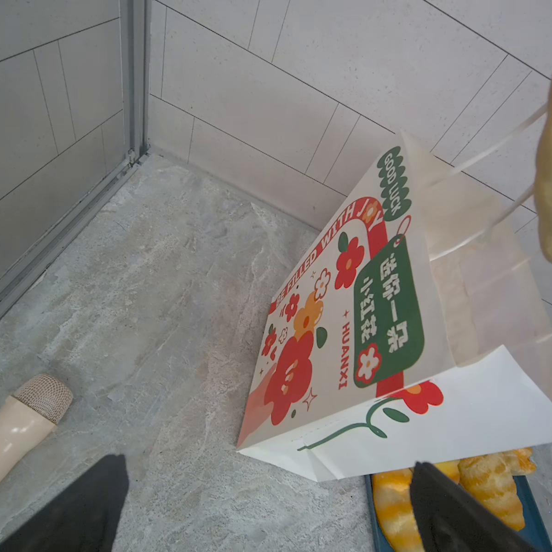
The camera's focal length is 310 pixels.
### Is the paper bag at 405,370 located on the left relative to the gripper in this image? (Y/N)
N

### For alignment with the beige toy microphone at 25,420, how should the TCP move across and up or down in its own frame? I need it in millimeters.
205 mm to the left and 120 mm down

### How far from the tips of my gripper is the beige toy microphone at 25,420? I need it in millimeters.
~272 mm

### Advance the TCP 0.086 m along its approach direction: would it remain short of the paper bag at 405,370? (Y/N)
N

